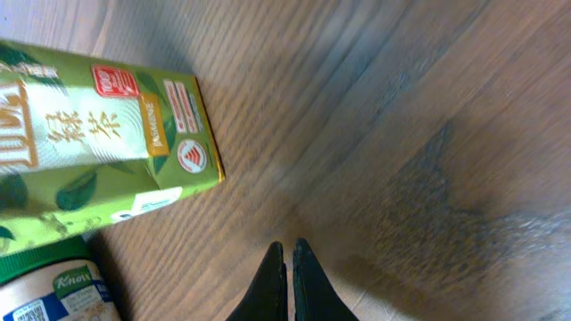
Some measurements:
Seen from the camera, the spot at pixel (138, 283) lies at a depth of 18.3 cm.
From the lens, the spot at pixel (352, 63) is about 10.0 cm away.
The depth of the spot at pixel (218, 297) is 14.4 cm.
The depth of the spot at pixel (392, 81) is 9.4 cm.
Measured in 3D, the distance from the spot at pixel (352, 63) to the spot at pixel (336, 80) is 0.8 cm.
